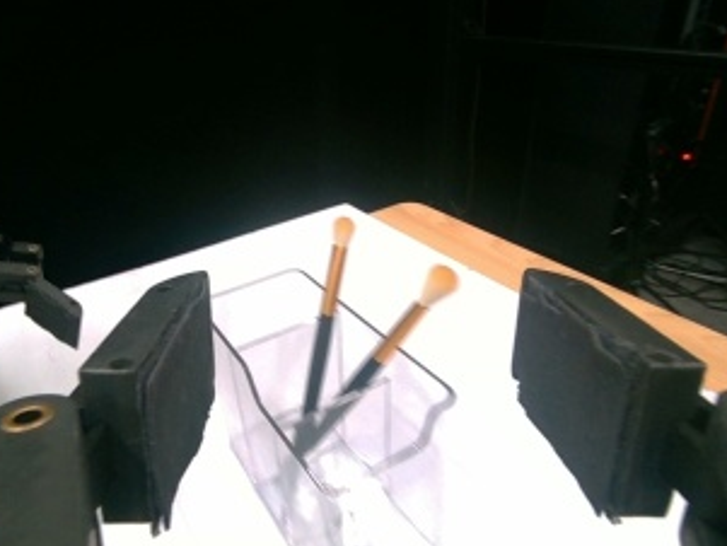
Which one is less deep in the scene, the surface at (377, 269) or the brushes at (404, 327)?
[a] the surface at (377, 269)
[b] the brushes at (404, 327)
b
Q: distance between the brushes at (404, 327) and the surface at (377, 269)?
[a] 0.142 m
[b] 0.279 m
b
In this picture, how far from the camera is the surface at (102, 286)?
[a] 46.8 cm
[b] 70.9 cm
a
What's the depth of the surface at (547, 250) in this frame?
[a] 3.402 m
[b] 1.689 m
b
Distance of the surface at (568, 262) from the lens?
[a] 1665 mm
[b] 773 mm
a
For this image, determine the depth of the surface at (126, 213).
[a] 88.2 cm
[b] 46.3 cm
a
